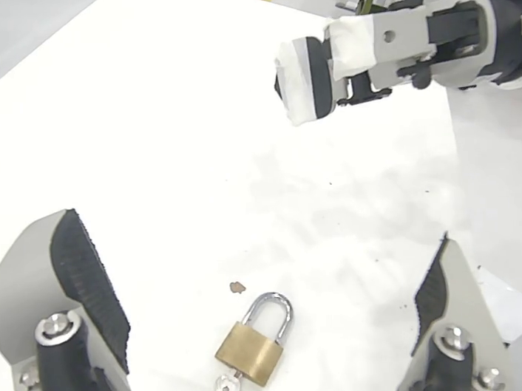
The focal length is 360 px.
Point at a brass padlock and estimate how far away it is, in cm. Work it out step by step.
Pixel: (252, 354)
Edge pixels: (228, 334), (278, 360)
Size in pixels = sqrt((278 - 228)^2 + (360 - 334)^2) = 56 px
Actual size: about 4.4 cm
Distance from the camera = focal length * actual size / size in pixels = 360 * 4.4 / 56 = 28.3 cm
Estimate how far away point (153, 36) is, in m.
0.519
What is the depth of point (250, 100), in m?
0.472
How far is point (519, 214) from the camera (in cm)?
142.6
